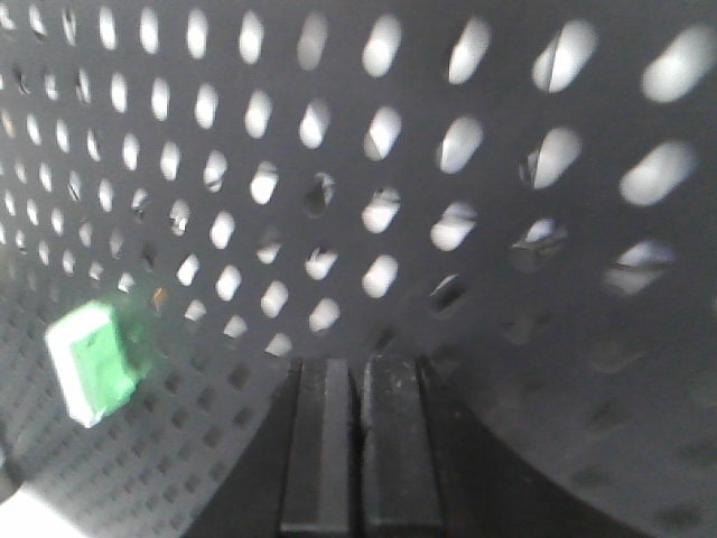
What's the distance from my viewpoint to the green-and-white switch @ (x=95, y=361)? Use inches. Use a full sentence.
The green-and-white switch @ (x=95, y=361) lies at roughly 7.2 in from the camera.
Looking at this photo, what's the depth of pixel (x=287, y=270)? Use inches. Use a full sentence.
Along the camera's viewing axis, pixel (x=287, y=270) is 5.6 in out.
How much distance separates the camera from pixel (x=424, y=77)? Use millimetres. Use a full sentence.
The depth of pixel (x=424, y=77) is 107 mm.
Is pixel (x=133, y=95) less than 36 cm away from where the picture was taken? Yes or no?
Yes.
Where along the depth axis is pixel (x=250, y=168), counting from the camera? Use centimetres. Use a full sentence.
The distance from the camera to pixel (x=250, y=168) is 13.6 cm.
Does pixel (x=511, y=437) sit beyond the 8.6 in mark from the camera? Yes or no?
No.
